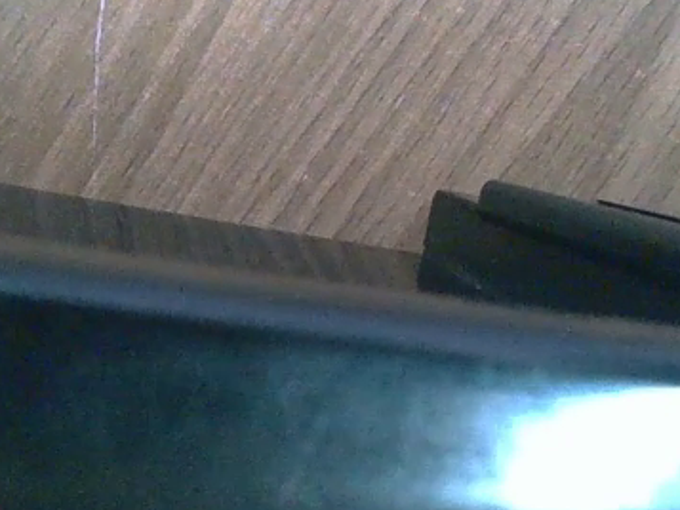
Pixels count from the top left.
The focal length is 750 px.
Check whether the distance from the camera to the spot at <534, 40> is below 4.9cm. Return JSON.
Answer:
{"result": false}
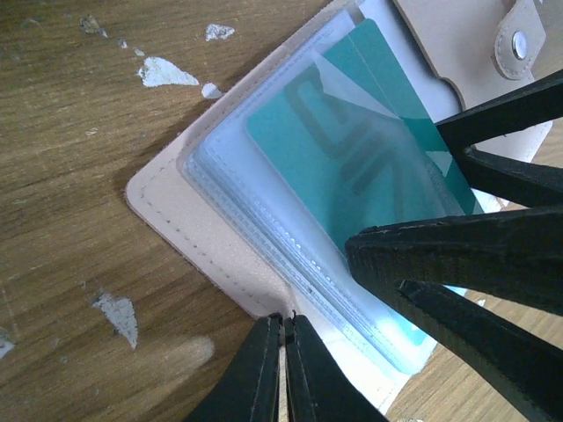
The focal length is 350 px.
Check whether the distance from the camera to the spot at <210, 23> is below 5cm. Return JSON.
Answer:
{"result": false}
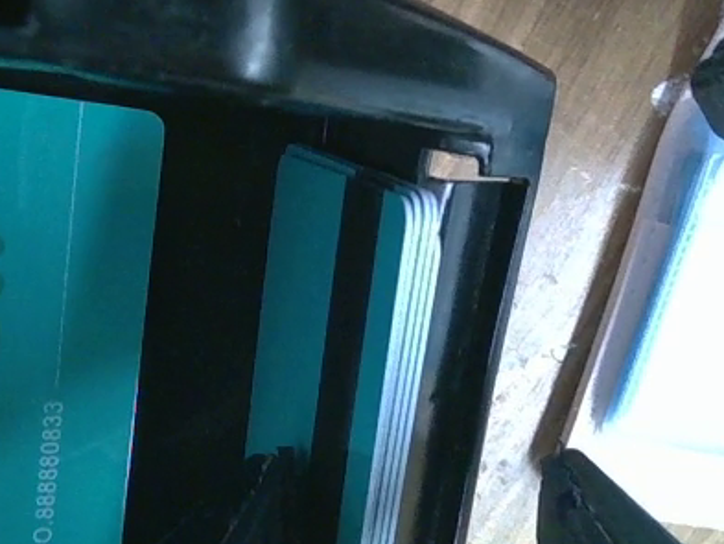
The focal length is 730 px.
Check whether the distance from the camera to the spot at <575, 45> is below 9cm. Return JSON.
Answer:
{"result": false}
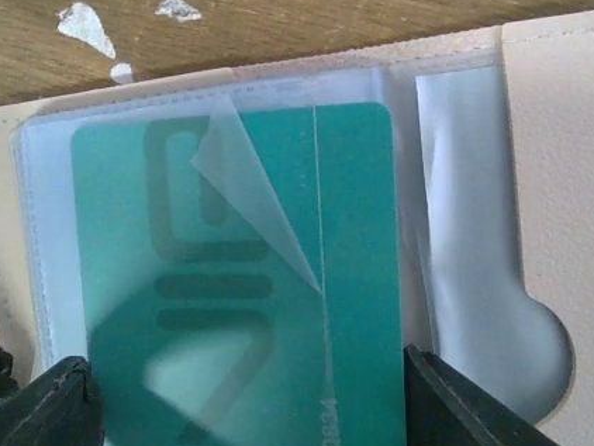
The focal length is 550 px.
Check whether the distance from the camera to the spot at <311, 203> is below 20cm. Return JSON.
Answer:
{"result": true}
